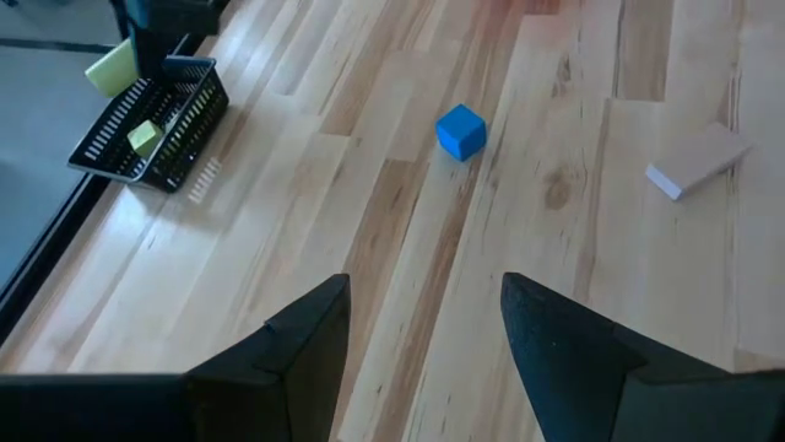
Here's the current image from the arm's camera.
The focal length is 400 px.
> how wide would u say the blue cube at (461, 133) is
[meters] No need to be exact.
0.04 m
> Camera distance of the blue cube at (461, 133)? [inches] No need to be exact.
13 in
